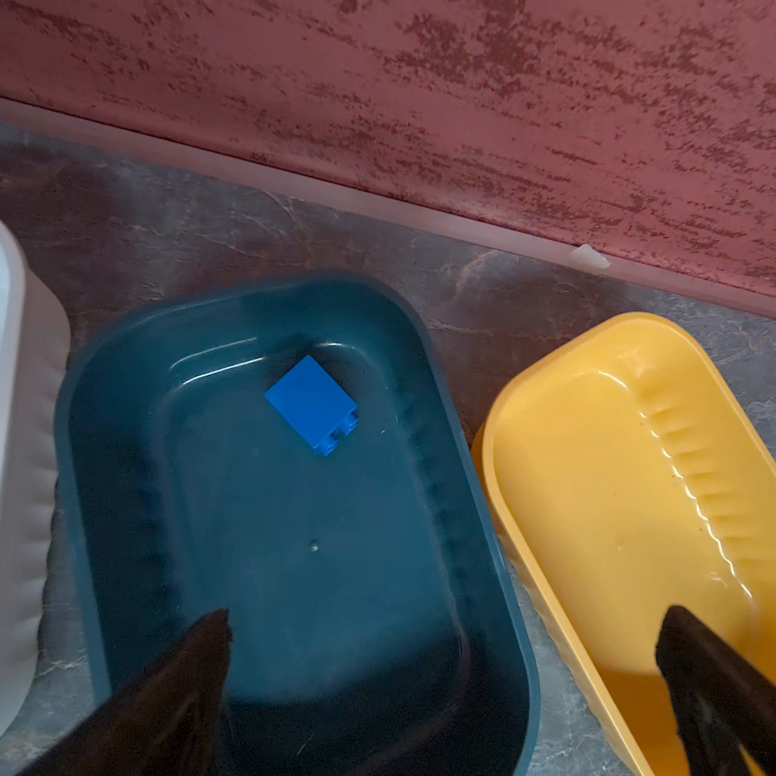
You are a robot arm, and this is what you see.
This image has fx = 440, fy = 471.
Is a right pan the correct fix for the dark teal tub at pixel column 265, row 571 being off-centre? No
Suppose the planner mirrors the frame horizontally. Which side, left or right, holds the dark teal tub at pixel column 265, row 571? Right
